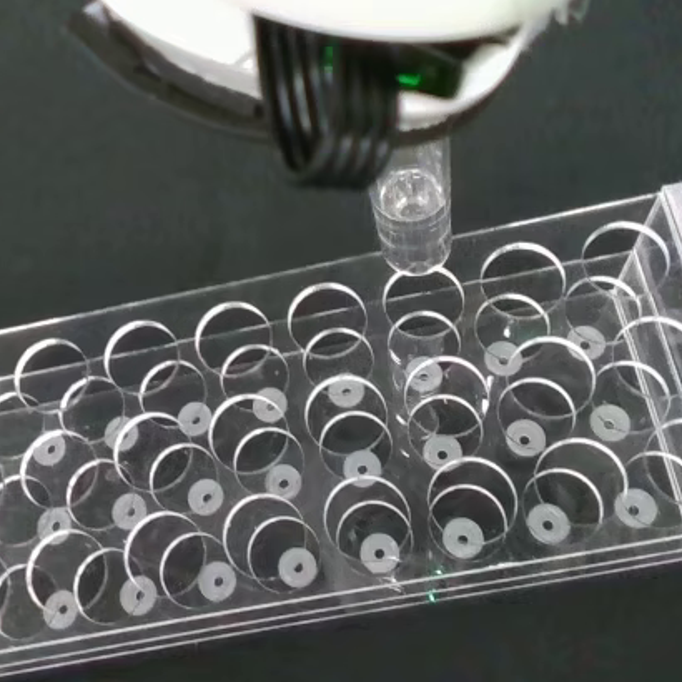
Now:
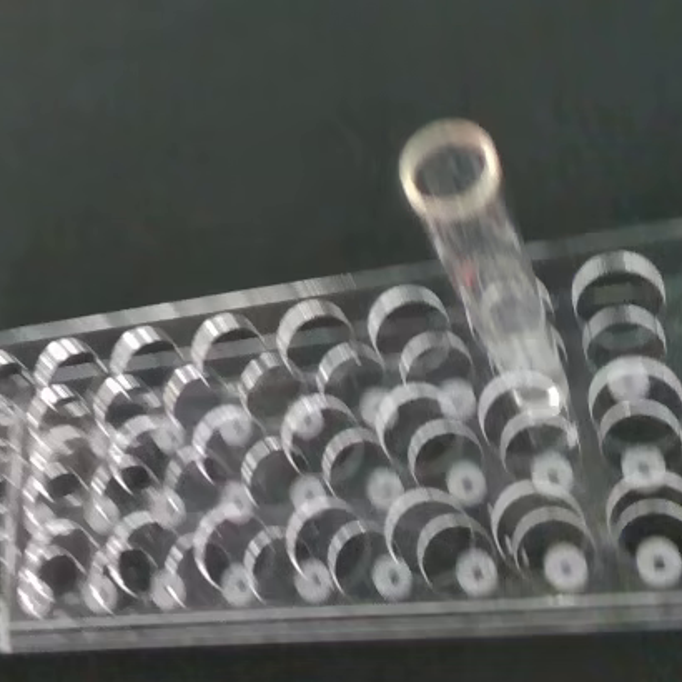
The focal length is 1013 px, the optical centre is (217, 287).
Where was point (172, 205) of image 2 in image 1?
out of view
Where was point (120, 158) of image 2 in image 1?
out of view
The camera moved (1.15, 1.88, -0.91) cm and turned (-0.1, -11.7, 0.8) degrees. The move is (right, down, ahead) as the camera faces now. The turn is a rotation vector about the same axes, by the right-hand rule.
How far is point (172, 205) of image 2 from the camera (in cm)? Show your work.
In image 1: out of view, so can't triangulate
Depth by eye ~ 36.7 cm
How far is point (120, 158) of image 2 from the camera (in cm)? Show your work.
In image 1: out of view, so can't triangulate
Depth by eye ~ 38.3 cm
